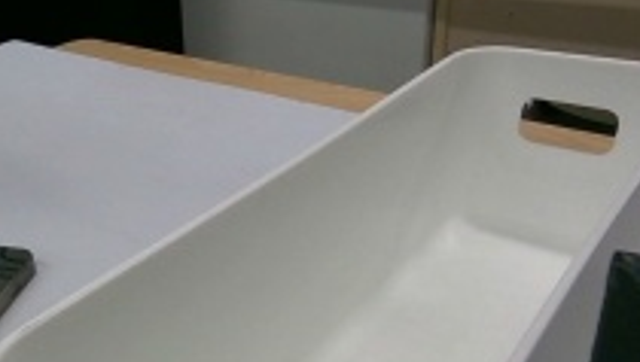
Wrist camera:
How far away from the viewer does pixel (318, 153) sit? The depth of pixel (318, 153) is 234 millimeters.
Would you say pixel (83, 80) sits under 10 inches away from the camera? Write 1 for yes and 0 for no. 0
